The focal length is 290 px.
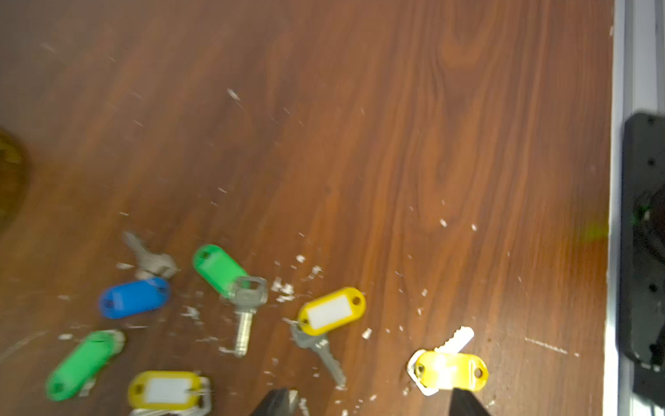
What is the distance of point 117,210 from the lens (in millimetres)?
247

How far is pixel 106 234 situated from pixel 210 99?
0.131m

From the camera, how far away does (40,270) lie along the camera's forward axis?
23.5 cm

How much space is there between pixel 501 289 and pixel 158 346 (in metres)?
0.241

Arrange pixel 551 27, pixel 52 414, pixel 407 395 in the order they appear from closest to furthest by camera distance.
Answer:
pixel 407 395, pixel 52 414, pixel 551 27

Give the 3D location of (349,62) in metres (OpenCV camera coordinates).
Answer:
(0.018, -0.125, 0.279)

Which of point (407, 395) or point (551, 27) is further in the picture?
point (551, 27)

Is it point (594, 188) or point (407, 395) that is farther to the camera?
point (594, 188)

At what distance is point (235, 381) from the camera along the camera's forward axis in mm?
192

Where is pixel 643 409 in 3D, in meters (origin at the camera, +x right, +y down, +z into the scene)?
(0.202, 0.121, 0.158)

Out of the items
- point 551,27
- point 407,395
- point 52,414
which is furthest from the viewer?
point 551,27

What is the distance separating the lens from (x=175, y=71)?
293mm

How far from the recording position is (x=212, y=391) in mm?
192

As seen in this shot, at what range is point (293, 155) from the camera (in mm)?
249

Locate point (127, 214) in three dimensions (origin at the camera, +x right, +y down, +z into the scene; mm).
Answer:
(-157, 6, 245)

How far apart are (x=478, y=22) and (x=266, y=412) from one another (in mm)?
342

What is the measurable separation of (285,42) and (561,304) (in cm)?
31.3

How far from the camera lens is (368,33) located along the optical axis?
290 millimetres

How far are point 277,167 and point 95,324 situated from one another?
6.40 inches

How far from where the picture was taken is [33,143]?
0.278 m

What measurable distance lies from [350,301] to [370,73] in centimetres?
19.1

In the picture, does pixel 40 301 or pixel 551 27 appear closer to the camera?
pixel 40 301

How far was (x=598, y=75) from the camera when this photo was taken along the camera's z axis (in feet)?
0.817
